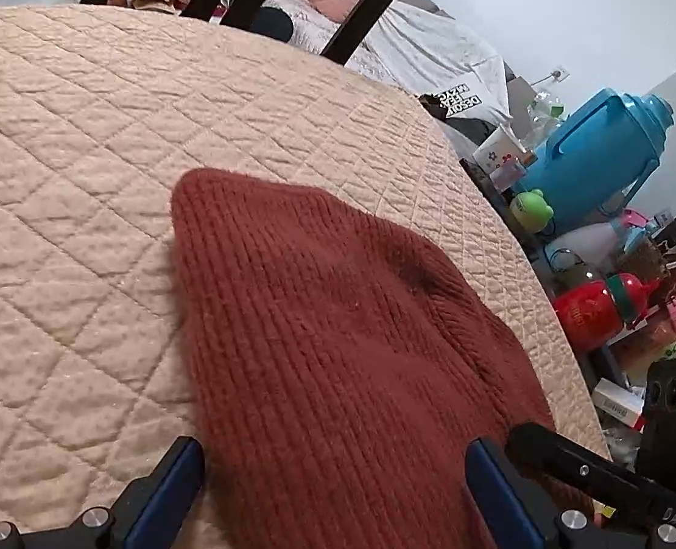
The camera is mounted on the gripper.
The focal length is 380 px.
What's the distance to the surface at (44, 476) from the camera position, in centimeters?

7.4

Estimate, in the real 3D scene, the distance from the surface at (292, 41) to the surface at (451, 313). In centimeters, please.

191.0

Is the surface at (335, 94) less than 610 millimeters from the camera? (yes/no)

yes

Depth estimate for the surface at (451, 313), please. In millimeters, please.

172

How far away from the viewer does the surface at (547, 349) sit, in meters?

0.341

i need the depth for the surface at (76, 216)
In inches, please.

5.0

